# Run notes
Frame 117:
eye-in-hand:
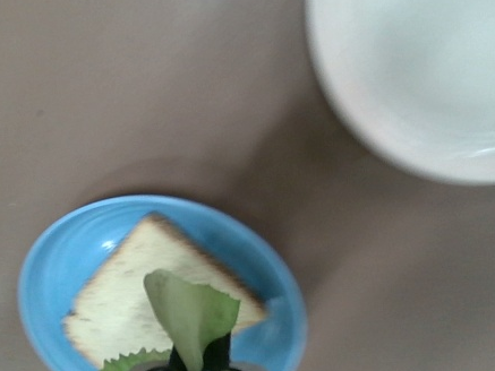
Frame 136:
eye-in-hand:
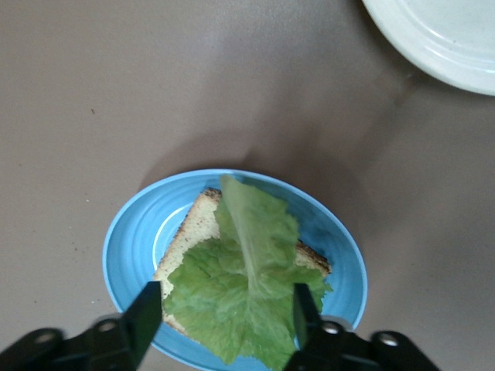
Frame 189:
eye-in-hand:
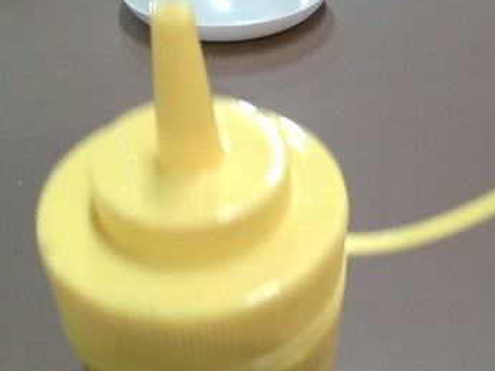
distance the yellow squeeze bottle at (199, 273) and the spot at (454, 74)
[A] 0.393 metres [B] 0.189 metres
[A]
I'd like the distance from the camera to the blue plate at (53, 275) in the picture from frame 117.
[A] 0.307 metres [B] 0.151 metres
[A]
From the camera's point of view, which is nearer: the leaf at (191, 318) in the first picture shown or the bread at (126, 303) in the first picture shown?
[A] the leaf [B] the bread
[A]
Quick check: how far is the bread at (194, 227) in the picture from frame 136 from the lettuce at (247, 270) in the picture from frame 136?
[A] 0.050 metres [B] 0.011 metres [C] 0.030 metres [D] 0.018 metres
[A]
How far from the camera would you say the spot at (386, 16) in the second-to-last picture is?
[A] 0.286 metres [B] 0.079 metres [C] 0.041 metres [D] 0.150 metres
[D]
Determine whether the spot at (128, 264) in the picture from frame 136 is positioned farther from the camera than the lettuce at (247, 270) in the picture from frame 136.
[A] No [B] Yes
[B]
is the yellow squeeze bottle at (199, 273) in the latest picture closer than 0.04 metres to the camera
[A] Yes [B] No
[B]
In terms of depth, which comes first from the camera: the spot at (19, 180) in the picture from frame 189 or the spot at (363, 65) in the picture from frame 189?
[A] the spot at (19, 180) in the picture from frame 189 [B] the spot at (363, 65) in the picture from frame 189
[A]
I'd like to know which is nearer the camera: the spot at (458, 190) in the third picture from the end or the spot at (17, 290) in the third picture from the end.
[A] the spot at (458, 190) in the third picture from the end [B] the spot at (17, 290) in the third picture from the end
[A]
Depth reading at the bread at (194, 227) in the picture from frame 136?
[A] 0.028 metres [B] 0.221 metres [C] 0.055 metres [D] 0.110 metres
[B]
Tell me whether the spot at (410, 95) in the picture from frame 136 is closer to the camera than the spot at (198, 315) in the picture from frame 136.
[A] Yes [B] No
[A]
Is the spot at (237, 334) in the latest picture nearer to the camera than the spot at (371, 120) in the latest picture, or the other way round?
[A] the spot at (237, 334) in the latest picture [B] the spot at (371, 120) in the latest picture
[A]
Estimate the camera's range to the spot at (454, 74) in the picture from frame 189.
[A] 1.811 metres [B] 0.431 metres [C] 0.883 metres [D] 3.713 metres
[B]
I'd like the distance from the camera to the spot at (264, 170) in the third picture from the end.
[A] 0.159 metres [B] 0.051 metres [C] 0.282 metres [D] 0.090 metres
[C]
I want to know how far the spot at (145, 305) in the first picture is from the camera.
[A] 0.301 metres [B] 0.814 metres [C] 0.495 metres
[A]
